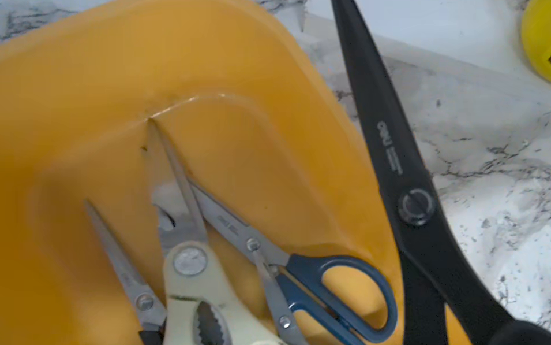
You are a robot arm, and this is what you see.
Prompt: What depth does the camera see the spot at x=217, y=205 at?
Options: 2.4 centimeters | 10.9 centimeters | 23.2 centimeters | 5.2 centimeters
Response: 23.2 centimeters

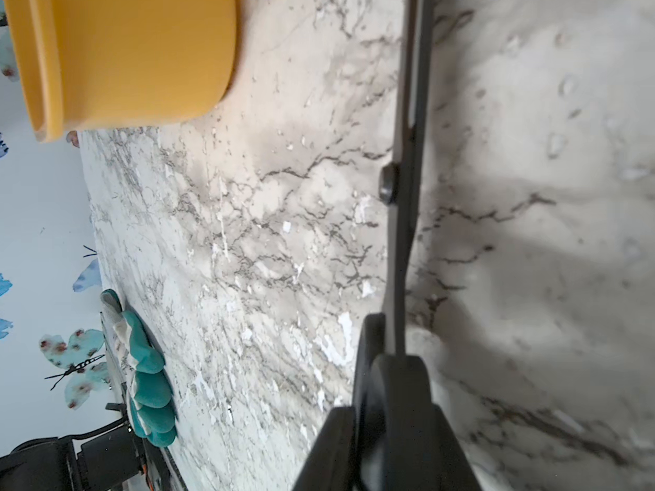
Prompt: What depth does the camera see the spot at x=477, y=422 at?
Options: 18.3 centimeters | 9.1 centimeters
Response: 9.1 centimeters

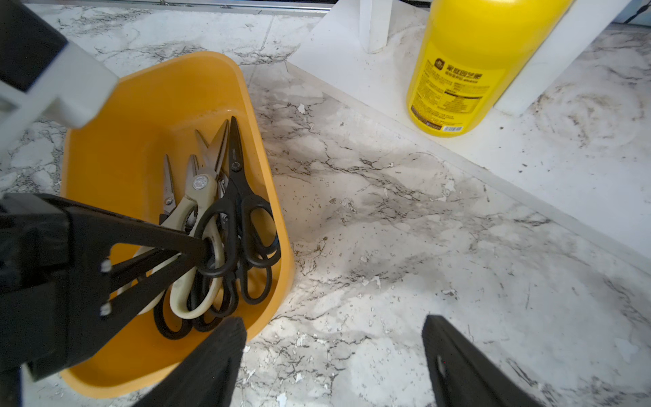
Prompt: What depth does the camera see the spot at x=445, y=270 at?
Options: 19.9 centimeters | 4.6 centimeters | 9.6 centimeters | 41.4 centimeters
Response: 19.9 centimeters

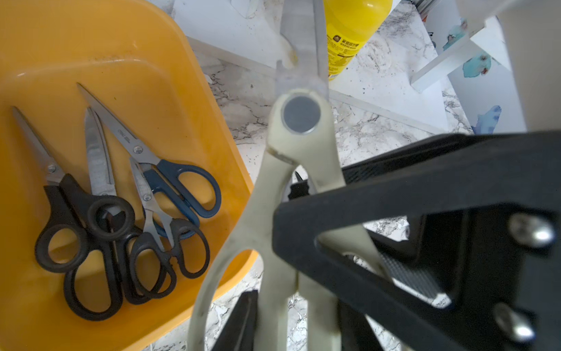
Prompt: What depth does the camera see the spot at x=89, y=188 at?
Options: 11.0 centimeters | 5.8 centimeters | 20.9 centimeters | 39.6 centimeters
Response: 20.9 centimeters

